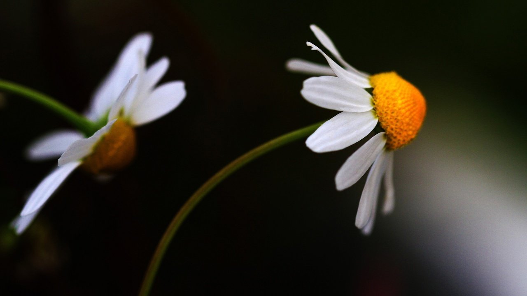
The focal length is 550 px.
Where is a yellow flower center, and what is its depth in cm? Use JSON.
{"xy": [397, 108], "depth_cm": 5.1}
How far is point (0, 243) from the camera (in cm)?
8.8
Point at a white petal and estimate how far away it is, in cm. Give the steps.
Position in the image: (120, 75)
Edges: (90, 118), (148, 34)
Size in pixels = √((148 − 90)² + (118 − 34)²) = 102 px
True size ≈ 1.2 cm
Depth = focal length × true size ÷ size in pixels = 550 × 1.2 ÷ 102 = 6.5 cm
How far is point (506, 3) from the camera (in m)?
0.087
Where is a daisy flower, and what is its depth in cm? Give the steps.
Position in the image: (359, 121)
Edges: (313, 24), (390, 211)
Size in pixels = √((390 − 313)² + (211 − 24)²) = 202 px
True size ≈ 1.9 cm
Depth = focal length × true size ÷ size in pixels = 550 × 1.9 ÷ 202 = 5.2 cm
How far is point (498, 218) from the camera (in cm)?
8.4
